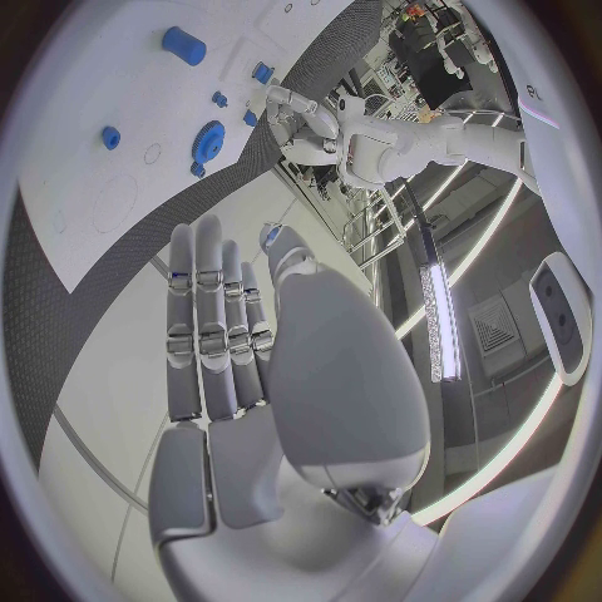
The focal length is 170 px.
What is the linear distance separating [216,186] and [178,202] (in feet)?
0.431

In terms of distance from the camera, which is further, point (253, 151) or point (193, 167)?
point (253, 151)

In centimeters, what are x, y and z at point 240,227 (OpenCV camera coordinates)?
(-39.4, -41.9, 112.6)

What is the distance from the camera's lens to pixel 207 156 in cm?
20.3

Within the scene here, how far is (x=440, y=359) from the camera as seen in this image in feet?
1.512

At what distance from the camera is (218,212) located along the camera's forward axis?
1.048 m

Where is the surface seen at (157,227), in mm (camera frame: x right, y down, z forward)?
(-259, -111, 244)

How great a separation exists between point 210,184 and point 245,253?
32.21 inches

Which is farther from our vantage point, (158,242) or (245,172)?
(245,172)

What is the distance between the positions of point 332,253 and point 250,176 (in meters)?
1.020

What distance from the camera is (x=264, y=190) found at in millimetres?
1213

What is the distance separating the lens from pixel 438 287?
1.703 feet

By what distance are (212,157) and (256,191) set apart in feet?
3.627

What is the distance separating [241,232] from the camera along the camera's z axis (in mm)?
1131

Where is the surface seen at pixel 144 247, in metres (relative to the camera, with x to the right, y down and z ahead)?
(-0.287, -0.082, 0.241)

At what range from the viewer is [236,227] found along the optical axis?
111.3cm

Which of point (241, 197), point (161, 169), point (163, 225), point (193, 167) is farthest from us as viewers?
point (241, 197)

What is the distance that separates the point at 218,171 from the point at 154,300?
93.8 centimetres

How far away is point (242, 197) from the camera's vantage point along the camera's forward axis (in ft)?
3.732

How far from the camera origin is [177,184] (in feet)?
0.709

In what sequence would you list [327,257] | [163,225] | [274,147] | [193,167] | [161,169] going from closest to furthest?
[161,169] → [193,167] → [163,225] → [274,147] → [327,257]

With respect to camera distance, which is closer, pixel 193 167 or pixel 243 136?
pixel 193 167

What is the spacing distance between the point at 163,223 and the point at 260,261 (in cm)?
93.3
